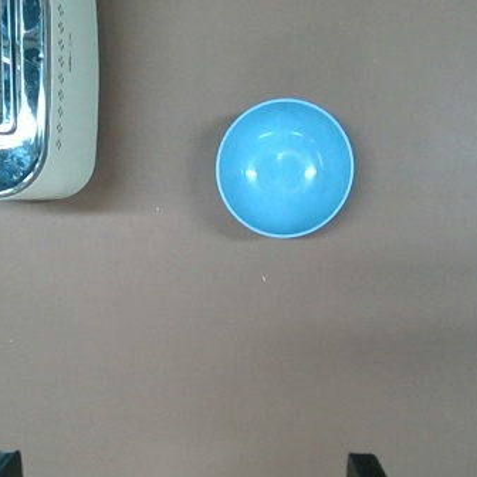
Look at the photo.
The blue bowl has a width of 0.138m.
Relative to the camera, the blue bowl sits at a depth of 0.577m.
